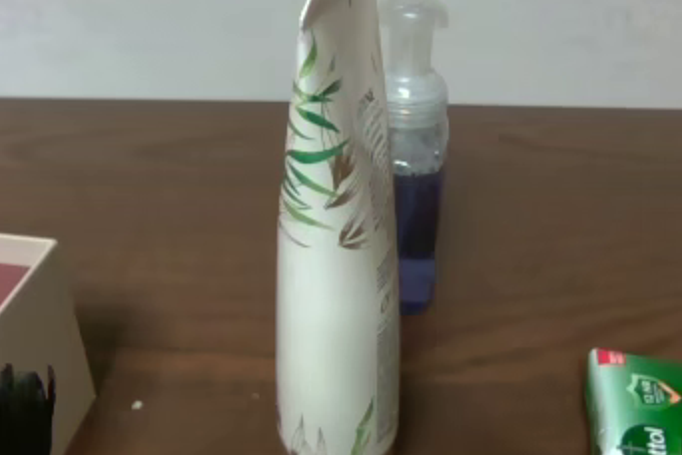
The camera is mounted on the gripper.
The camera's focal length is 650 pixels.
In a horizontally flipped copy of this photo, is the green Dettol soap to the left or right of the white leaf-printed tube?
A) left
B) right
A
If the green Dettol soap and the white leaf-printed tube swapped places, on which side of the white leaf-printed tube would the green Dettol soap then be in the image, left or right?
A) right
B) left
B
